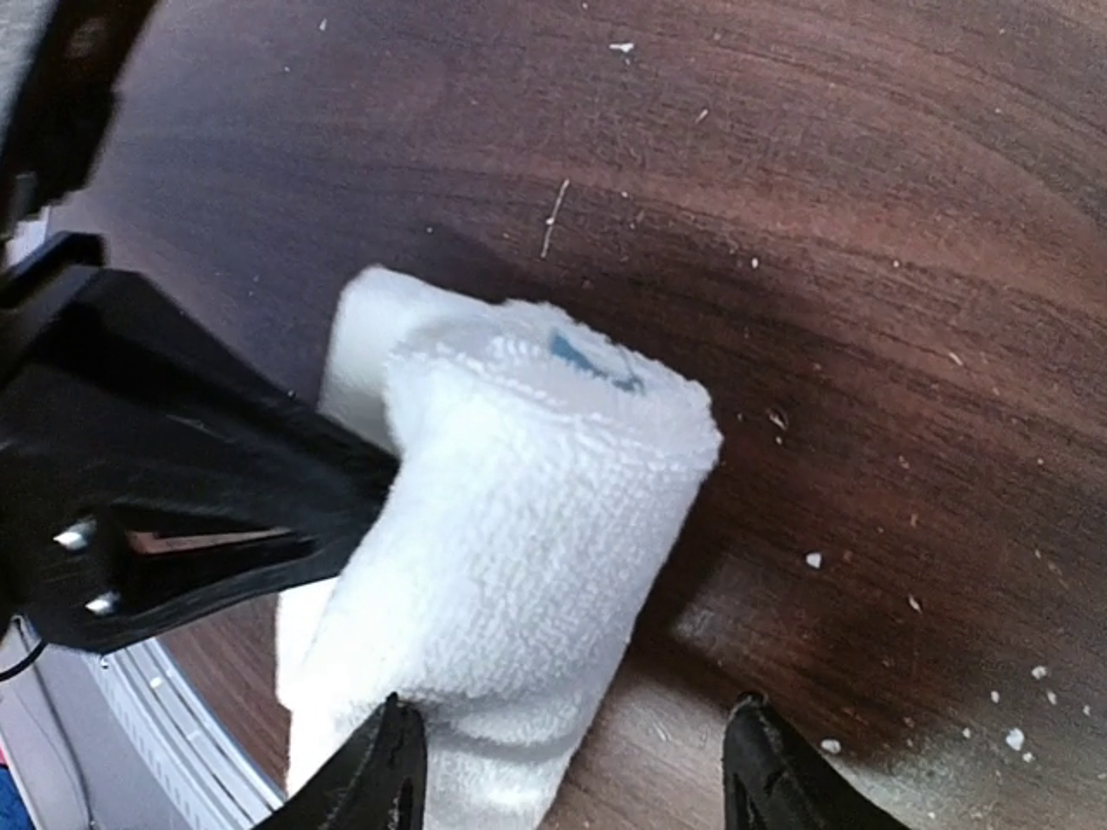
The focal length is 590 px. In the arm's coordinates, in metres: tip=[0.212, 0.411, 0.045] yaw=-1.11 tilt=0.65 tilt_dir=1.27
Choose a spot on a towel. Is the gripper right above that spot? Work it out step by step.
Towel: pixel (559, 453)
Going straight down, the gripper lands at: (580, 718)
Gap right in the image ≈ 0.004 m
Gap up in the image ≈ 0.049 m
Image right, in the arm's axes = (cos(yaw), sin(yaw)) = (cos(-1.11), sin(-1.11)) = (0.445, -0.896)
Image up, in the arm's axes = (-sin(yaw), cos(yaw)) = (0.896, 0.445)
Move = gap right × image right + gap up × image up = 0.004 × (0.445, -0.896) + 0.049 × (0.896, 0.445) = (0.046, 0.018) m
New position = tip + move = (0.212, 0.411) + (0.046, 0.018) = (0.258, 0.429) m
Distance to move = √(0.046² + 0.018²) = 0.049 m
Lined up (within 0.02 m)? 0.049 ≥ 0.02, so no
